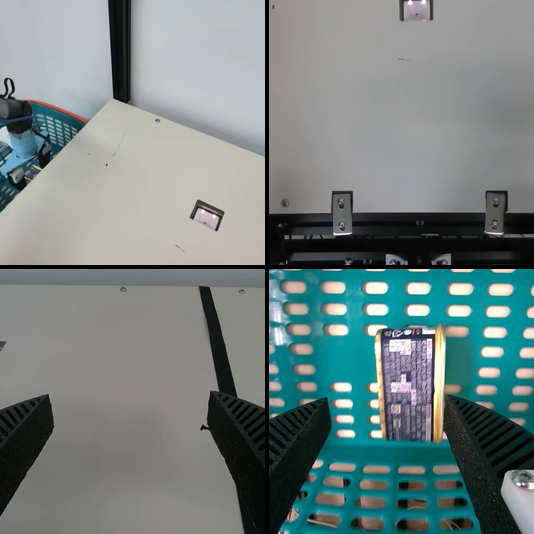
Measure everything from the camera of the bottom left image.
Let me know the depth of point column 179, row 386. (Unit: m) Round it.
0.35 m
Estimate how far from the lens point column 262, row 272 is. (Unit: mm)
522 mm
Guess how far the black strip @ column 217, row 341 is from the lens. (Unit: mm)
404 mm
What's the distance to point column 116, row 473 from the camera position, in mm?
275 mm
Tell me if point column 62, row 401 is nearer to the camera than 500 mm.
Yes
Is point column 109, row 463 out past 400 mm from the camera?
No
